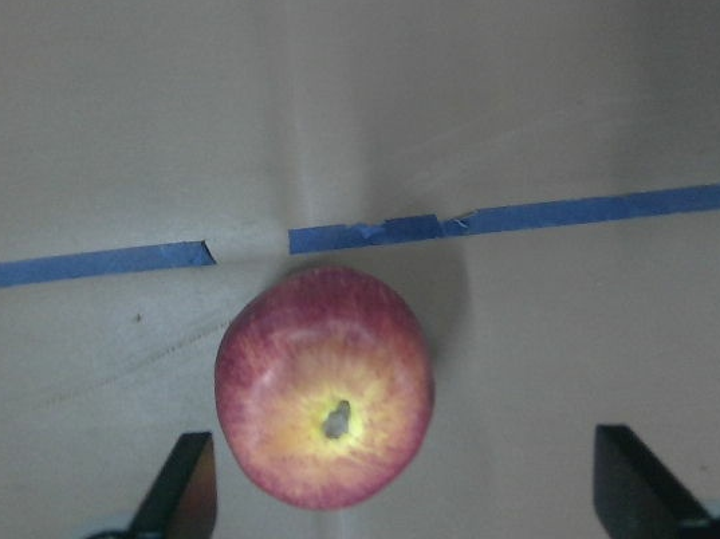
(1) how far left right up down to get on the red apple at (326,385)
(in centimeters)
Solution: Left: 2.0 centimeters, up: 0.3 centimeters
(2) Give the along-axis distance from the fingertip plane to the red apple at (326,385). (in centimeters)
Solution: About 3.0 centimeters
